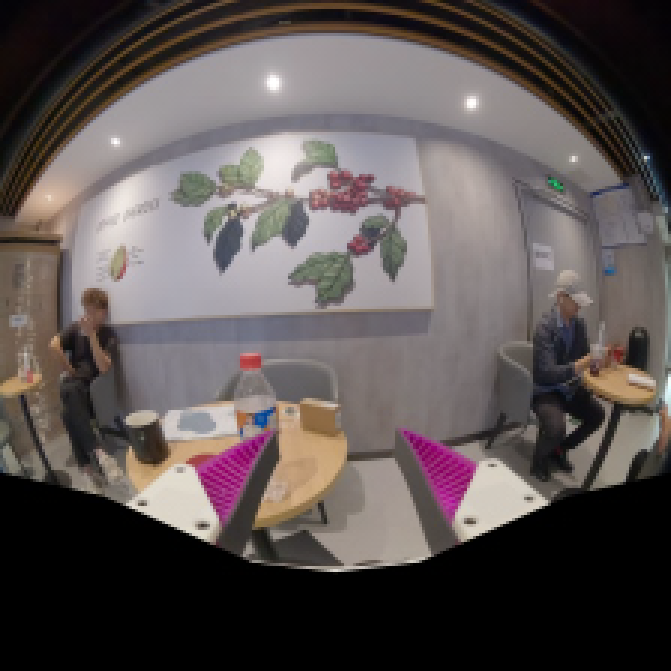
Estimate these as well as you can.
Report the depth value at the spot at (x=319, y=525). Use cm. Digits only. 103.6
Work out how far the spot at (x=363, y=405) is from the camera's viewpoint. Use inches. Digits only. 64.2
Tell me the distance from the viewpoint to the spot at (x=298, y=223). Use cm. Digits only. 141.3
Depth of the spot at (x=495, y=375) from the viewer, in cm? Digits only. 168.3
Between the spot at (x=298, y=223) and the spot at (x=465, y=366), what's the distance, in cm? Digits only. 143.5
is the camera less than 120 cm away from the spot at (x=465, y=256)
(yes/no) No.
